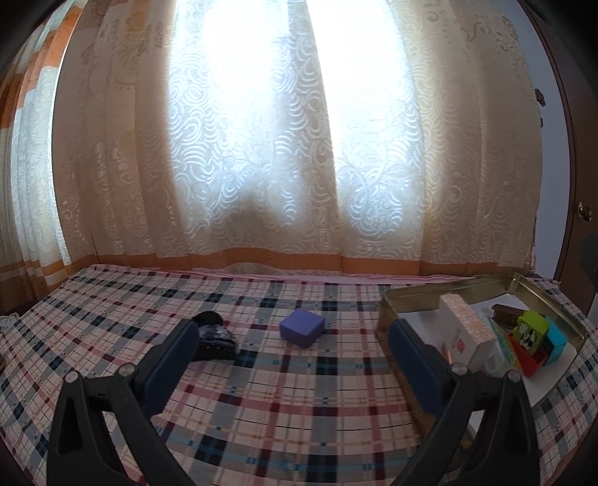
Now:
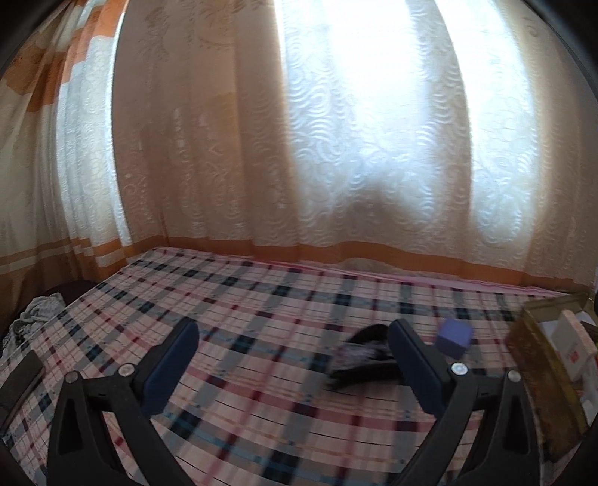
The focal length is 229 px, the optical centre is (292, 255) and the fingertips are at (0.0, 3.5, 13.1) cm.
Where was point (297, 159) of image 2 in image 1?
[176, 182]
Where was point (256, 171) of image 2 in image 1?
[149, 195]
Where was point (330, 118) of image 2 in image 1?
[201, 143]
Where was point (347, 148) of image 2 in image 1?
[218, 167]
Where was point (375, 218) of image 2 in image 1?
[251, 225]
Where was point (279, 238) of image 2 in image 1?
[173, 250]
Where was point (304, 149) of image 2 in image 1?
[180, 174]
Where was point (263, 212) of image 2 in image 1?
[158, 229]
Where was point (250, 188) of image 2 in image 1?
[147, 210]
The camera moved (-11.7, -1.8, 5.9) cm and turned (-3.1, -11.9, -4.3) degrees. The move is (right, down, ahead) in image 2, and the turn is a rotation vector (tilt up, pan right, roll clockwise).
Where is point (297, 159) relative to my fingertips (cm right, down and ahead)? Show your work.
Same point in image 1: (176, 182)
Lens distortion: too large to triangulate
Depth ≈ 29.6 cm
Right of the camera ≈ 0.7 cm
Down from the camera ≈ -13.3 cm
Offset = (right, down, depth) − fingertips = (0.7, -13.3, 29.6) − (0.0, 3.5, 13.1) = (0.7, -16.8, 16.5) cm
Would closing now pinch that exact spot? no
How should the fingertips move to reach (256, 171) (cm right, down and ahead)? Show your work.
Same point in image 1: (149, 195)
Lens distortion: too large to triangulate
Depth ≈ 32.6 cm
Right of the camera ≈ -5.5 cm
Down from the camera ≈ -12.8 cm
Offset = (right, down, depth) − fingertips = (-5.5, -12.8, 32.6) − (0.0, 3.5, 13.1) = (-5.5, -16.3, 19.5) cm
Would closing now pinch that exact spot? no
